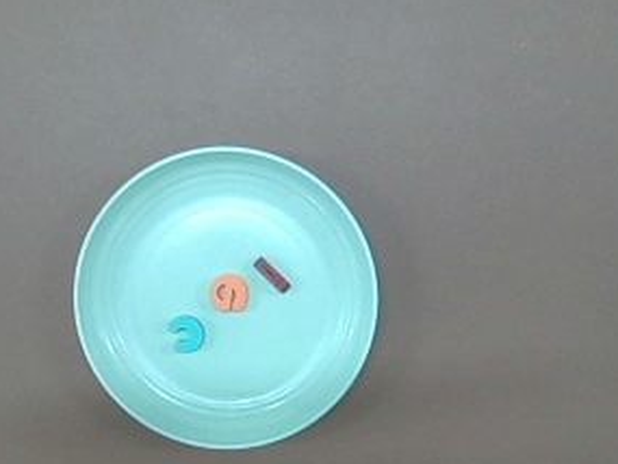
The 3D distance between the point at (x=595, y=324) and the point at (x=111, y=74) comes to 36.7 cm.
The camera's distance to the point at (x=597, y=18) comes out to 57.8 cm.
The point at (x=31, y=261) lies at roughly 56.3 cm from the camera.
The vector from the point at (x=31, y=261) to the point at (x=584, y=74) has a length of 38.8 cm.
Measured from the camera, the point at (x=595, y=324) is 58.4 cm away.
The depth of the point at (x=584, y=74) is 57.8 cm.
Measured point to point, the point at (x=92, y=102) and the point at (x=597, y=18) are 33.5 cm apart.
